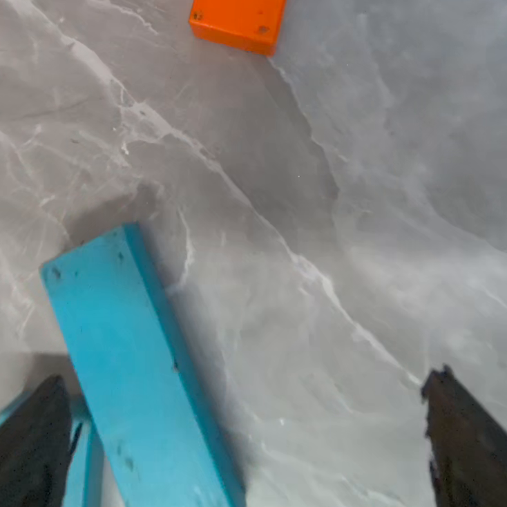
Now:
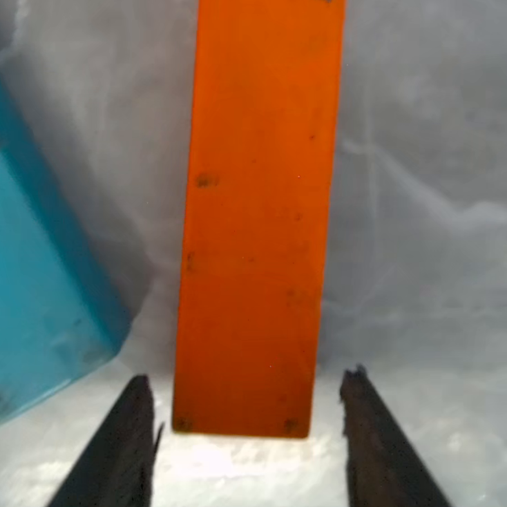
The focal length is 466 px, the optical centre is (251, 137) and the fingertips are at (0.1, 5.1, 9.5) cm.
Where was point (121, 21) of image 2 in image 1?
[255, 272]
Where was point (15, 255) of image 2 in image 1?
[181, 447]
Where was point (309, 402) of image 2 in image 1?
out of view
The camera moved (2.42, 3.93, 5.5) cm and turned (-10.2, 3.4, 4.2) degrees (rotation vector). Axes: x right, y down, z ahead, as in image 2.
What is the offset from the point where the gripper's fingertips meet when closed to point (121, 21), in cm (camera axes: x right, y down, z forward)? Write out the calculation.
In image 1: (255, 272)
Lens distortion: small, but non-square pixels can throw off triangulation
Depth ≈ 10.8 cm
Right of the camera ≈ -3.0 cm
Down from the camera ≈ -2.5 cm
From the fingertips = (right, down, depth) − fingertips = (-3.0, -2.5, 10.8) − (0.1, 5.1, 9.5) = (-3.1, -7.6, 1.3) cm
Between the fingers? no
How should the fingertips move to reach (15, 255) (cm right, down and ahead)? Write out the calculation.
In image 1: (181, 447)
Lens distortion: small
Corrected for the turn = (181, 447) rotated by (10.2, -3.4, -4.2) degrees = (179, 346)
Parallax in x = 179 − 15 = 164 px
Pixels from centre = 179 − 251 = -72 px
Depth = (focal length × move right − pixels from centre × move ahead) ÷ parallax = (466 × 2.42 − (-72) × 5.5) ÷ 164 = (1127.72 − (-396)) ÷ 164 = 1523.72 ÷ 164 = 9.3 cm
Right of the camera ≈ -4.7 cm
Down from the camera ≈ 2.2 cm
From the fingertips = (right, down, depth) − fingertips = (-4.7, 2.2, 9.3) − (0.1, 5.1, 9.5) = (-4.8, -2.9, -0.2) cm
Between the fingers? no
